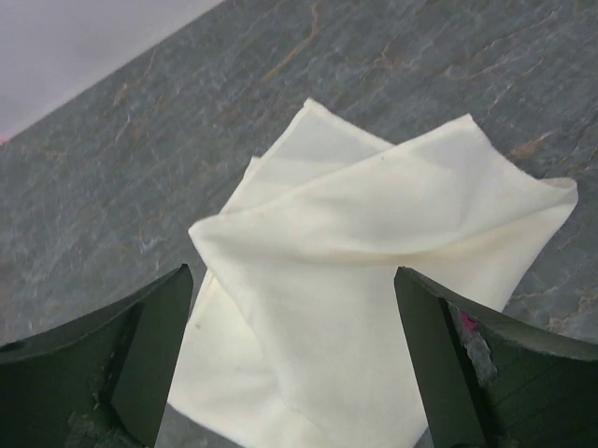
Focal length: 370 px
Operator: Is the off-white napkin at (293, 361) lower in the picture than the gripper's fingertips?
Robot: yes
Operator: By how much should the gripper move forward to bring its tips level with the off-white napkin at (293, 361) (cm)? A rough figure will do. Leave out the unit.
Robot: 1
